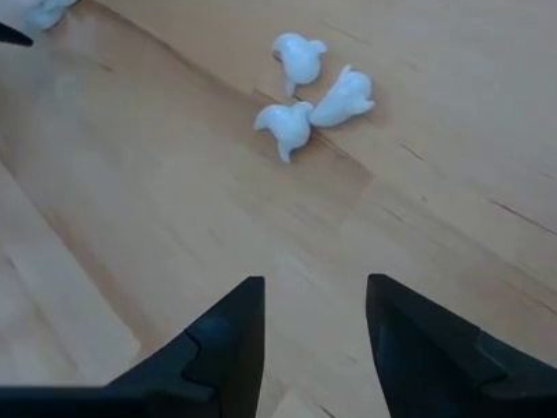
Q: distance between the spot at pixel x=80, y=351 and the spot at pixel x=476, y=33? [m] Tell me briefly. Best guess: 0.255 m.
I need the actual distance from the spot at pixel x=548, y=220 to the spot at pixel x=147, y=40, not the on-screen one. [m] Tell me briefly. Straight line: 0.217 m.
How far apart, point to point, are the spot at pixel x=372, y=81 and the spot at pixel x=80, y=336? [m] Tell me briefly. About 0.213 m.
